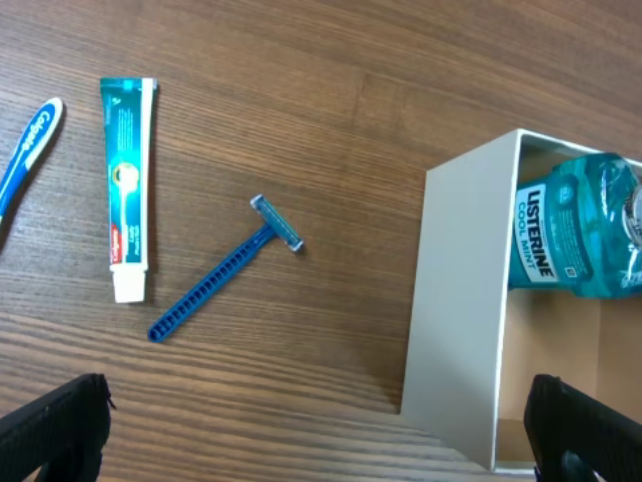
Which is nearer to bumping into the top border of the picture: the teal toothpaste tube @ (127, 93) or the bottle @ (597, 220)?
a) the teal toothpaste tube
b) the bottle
a) the teal toothpaste tube
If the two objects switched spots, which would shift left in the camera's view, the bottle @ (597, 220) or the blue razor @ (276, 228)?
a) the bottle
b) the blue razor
a) the bottle
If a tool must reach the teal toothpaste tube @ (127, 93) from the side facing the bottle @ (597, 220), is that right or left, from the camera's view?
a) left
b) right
b) right
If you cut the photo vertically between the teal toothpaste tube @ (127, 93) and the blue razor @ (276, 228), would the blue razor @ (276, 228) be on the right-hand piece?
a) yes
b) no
a) yes
